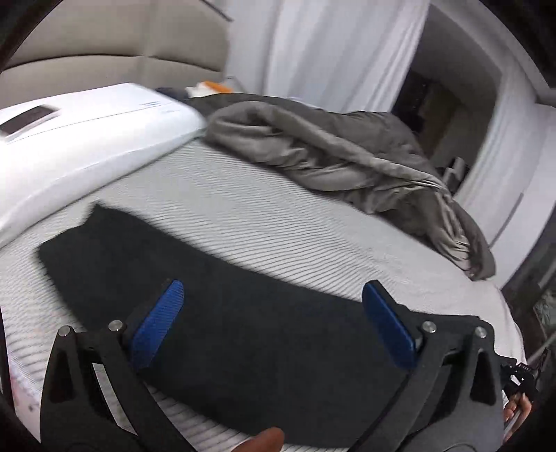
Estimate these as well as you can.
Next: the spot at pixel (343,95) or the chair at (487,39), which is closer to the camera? This photo doesn't show any chair.
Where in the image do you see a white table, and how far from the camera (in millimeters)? I don't see any white table in this image.
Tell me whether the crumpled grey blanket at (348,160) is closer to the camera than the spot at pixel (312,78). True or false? true
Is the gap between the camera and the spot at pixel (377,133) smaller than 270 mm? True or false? false
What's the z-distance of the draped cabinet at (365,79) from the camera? This image doesn't seem to have a draped cabinet in it.
